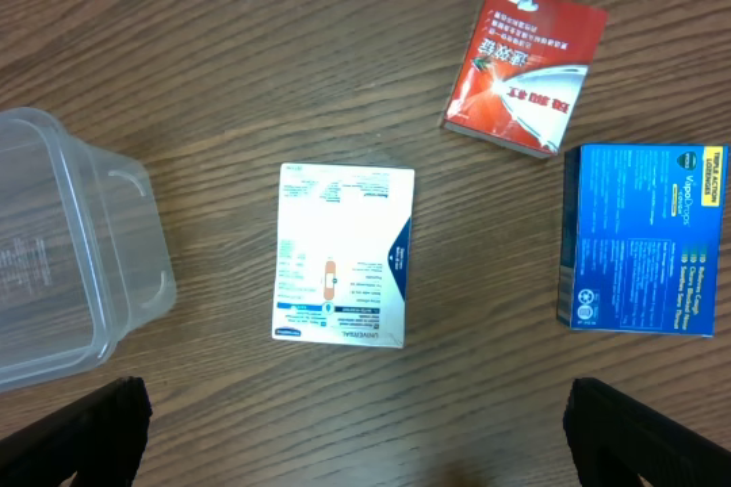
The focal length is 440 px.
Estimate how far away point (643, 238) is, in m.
0.257
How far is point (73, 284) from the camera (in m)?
0.319
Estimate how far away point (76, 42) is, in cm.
31.0
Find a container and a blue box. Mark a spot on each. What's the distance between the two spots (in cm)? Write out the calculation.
Container: at (49, 277), depth ≈ 32.0 cm
Blue box: at (645, 190), depth ≈ 25.6 cm
Offset across the image ≈ 39.8 cm
Depth offset = 32.0 - 25.6 = 6.4 cm
Distance = √(offset across the image² + depth offset²) = √(39.8² + 6.4²) = 40.3 cm
